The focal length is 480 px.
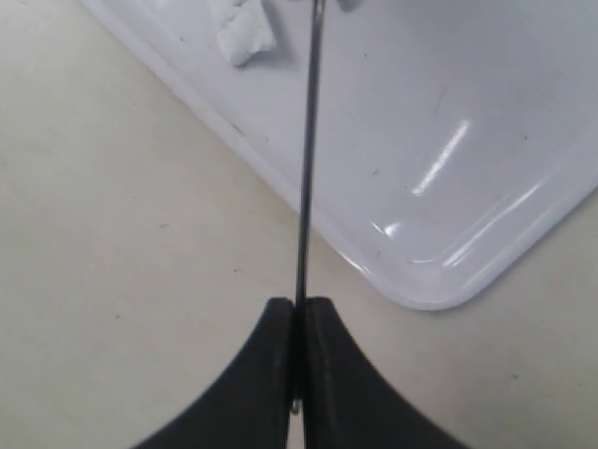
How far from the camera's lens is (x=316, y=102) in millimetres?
211

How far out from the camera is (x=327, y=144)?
0.699 ft

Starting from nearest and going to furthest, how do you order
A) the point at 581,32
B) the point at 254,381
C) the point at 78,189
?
the point at 254,381
the point at 581,32
the point at 78,189

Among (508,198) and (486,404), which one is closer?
(508,198)

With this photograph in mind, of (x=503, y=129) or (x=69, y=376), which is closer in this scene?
(x=503, y=129)

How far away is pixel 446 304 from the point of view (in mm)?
216

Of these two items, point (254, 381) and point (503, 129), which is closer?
point (254, 381)

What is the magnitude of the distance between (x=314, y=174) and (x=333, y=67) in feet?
0.154

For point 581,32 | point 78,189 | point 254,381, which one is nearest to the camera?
point 254,381

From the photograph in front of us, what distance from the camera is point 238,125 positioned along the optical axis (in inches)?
8.36

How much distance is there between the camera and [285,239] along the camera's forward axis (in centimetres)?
22.3

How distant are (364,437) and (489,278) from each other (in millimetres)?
165

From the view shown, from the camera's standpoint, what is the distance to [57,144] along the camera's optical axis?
22.1 cm

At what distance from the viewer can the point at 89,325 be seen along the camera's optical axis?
9.28 inches

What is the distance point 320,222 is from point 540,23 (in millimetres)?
124

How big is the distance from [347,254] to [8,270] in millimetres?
160

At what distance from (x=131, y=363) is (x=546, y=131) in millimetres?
217

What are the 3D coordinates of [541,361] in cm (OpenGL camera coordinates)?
(11.2, -6.3, -22.8)

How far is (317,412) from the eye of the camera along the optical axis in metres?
0.081

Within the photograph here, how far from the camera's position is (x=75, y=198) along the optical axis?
22.5 cm

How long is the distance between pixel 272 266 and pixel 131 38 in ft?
0.385

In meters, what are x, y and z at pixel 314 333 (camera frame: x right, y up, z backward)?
(0.003, -0.022, -0.098)

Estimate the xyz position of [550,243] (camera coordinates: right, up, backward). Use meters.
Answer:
(0.112, -0.008, -0.218)
